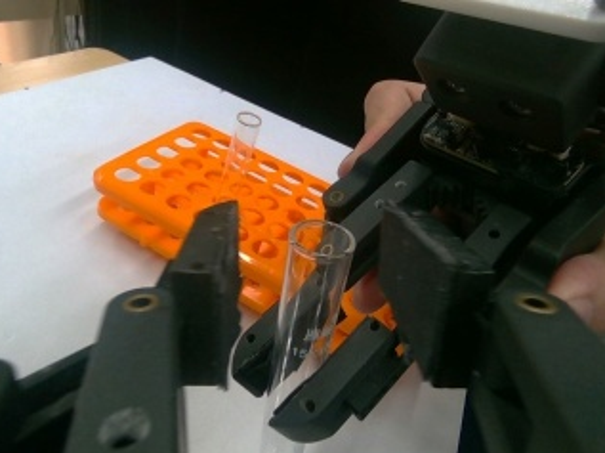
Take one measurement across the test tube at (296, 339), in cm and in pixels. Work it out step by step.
Physical span ≈ 1.3 cm
Edge pixels: (275, 336), (328, 344)
Apparent span = √((328 - 275)² + (344 - 336)²) = 54 px
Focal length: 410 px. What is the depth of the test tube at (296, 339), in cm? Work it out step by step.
Depth = focal length · physical span / apparent span = 410 · 1.3 / 54 = 9.9 cm
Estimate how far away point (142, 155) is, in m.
0.31
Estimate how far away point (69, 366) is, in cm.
6.8
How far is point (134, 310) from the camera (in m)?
0.07
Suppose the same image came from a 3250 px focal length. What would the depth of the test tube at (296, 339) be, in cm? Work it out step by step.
Depth = focal length · physical span / apparent span = 3250 · 1.3 / 54 = 78.2 cm
